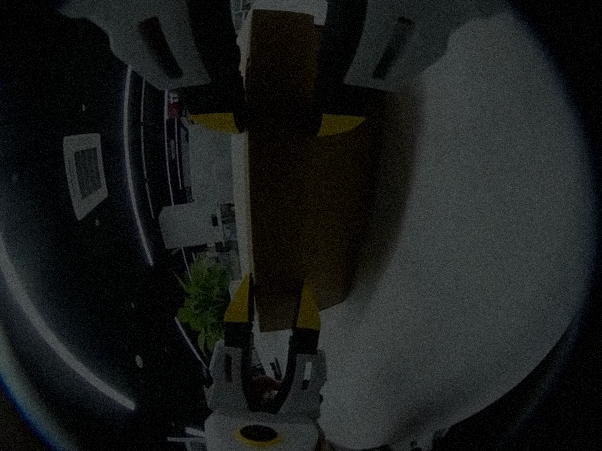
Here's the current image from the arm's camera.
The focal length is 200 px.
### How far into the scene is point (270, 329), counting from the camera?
210 millimeters

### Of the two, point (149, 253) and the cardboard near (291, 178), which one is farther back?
Point (149, 253)

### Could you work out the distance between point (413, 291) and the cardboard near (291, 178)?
144 millimeters

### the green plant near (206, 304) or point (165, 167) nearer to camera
The green plant near (206, 304)

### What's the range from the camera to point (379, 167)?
164 millimeters

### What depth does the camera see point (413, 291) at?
142 millimeters

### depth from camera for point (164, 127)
4424 millimeters

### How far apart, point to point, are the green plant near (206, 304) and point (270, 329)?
495 millimeters

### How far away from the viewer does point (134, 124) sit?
3162 millimeters

